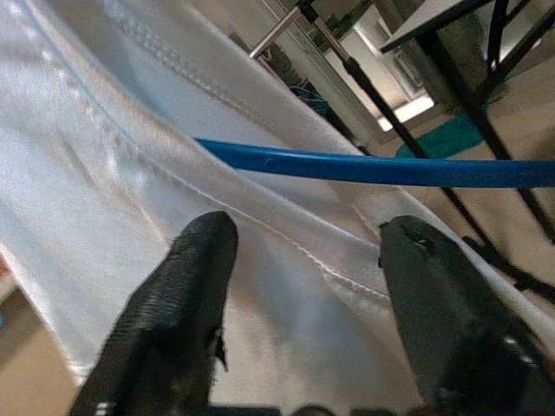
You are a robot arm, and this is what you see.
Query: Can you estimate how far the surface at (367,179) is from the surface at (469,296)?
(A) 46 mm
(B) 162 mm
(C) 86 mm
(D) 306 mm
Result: (A) 46 mm
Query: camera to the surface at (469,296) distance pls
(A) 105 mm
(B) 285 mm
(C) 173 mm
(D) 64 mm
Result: (D) 64 mm
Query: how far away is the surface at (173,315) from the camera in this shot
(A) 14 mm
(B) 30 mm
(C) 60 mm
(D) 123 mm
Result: (C) 60 mm
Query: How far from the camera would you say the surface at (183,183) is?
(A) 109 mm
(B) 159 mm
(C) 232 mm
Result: (A) 109 mm
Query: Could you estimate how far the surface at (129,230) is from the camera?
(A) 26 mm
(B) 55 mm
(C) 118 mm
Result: (C) 118 mm
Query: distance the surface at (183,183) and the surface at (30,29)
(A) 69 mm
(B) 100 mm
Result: (A) 69 mm
